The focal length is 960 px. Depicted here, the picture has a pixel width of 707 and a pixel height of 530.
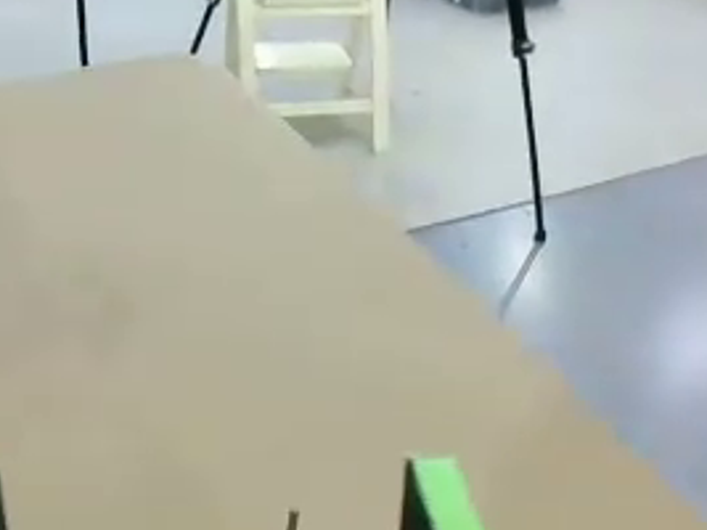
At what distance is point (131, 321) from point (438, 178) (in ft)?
7.315

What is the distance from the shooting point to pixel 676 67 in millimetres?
3582

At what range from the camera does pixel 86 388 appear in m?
0.471

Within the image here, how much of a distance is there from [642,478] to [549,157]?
2469 mm

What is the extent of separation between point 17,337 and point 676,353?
6.058 ft

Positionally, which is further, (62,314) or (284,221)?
(284,221)

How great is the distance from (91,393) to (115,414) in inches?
0.86

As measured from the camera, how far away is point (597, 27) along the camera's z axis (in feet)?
12.728

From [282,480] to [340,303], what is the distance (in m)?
0.143

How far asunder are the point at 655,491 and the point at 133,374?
265 mm

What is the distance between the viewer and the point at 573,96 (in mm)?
3260

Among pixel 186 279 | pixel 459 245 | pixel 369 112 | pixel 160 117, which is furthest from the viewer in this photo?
pixel 369 112

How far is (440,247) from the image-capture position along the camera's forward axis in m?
2.394

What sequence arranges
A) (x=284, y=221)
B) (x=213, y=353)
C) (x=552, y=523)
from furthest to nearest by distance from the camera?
(x=284, y=221) → (x=213, y=353) → (x=552, y=523)

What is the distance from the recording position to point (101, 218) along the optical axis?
1.996 ft

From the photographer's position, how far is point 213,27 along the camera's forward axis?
3.438 meters

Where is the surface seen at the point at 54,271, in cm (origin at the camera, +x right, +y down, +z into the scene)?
(-17.8, 0.4, 55.5)

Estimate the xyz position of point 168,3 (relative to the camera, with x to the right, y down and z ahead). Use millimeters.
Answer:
(-728, -1052, 3724)

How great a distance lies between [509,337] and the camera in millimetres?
529

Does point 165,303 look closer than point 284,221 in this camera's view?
Yes

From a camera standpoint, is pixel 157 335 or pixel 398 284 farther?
pixel 398 284

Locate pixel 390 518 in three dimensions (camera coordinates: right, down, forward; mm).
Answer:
(18, 111, 416)

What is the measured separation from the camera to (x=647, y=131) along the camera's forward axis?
3053mm
